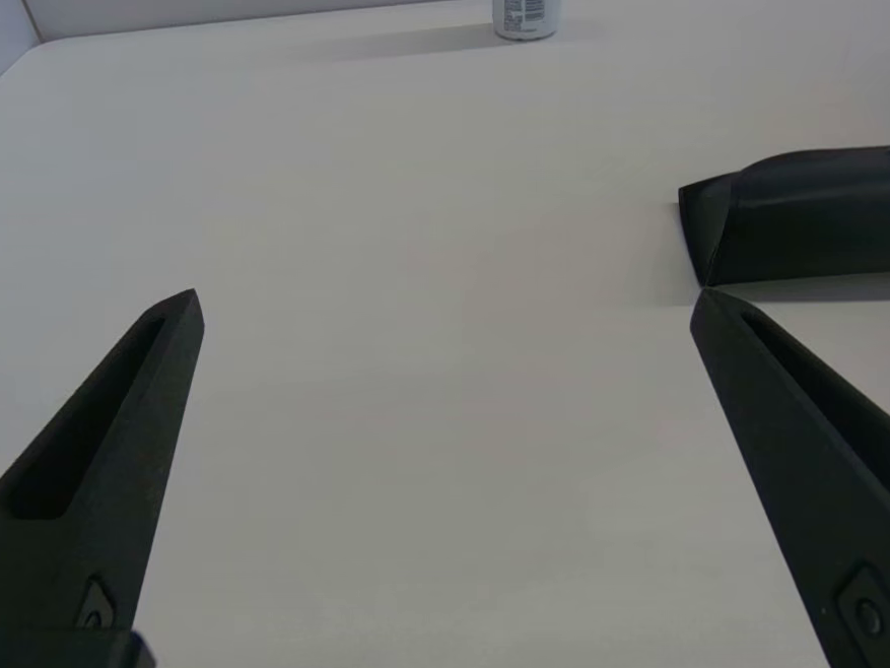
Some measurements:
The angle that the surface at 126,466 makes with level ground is 86 degrees.
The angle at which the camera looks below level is 43 degrees.
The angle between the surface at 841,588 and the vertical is 3 degrees.
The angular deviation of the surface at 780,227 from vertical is 29 degrees.
